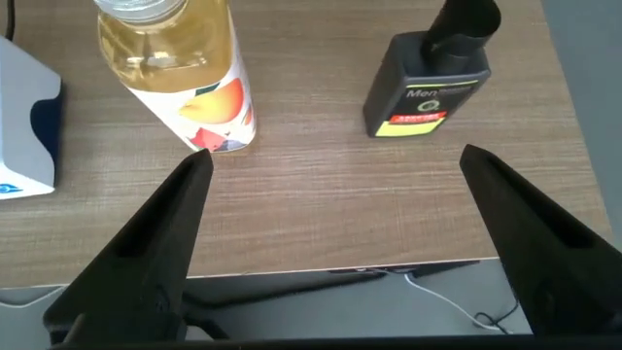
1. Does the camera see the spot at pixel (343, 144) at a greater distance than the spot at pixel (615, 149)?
No
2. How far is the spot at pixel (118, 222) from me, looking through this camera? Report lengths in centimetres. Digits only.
26.1
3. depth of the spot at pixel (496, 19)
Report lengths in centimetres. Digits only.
15.6
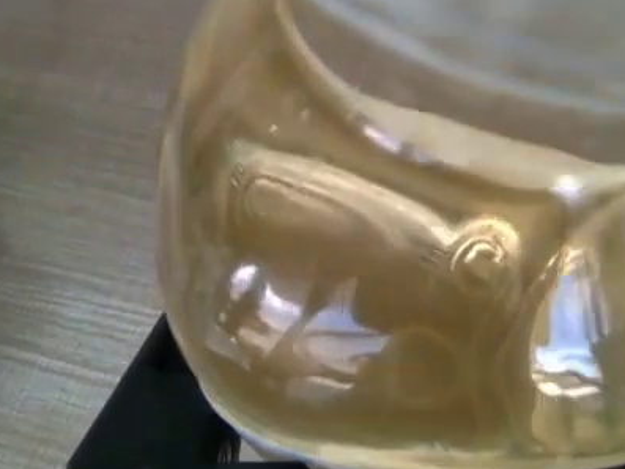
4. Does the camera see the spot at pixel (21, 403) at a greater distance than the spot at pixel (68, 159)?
No
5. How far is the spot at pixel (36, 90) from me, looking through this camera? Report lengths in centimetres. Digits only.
25.8
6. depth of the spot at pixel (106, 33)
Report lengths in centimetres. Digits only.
28.3
